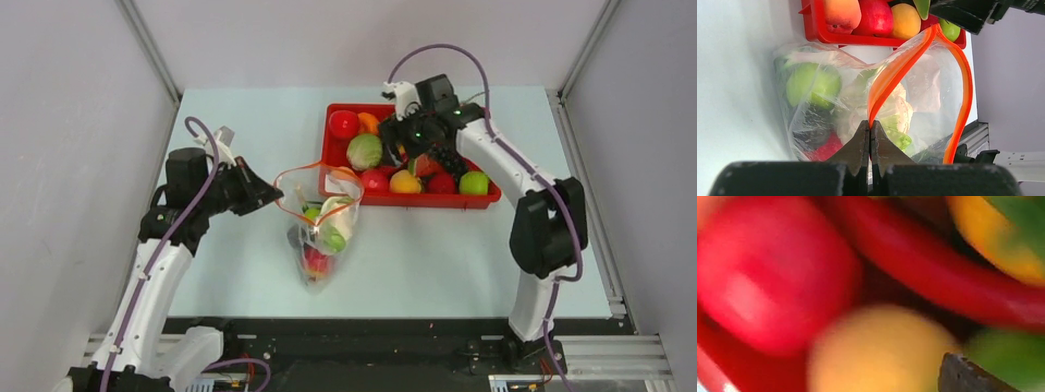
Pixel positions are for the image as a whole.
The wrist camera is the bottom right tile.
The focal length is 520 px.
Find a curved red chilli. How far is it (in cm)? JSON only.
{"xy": [975, 281], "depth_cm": 21.2}
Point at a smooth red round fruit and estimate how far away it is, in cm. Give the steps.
Location: (771, 268)
Opposite edges: (716, 213), (826, 326)
Span in the image = √((826 - 716)² + (326 - 213)²) = 158 px
True span ≈ 7.0 cm
Depth = focal length · true span / span in the image = 520 · 7.0 / 158 = 23.0 cm
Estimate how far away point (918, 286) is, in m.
0.23
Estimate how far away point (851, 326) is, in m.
0.23
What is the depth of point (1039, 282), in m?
0.19
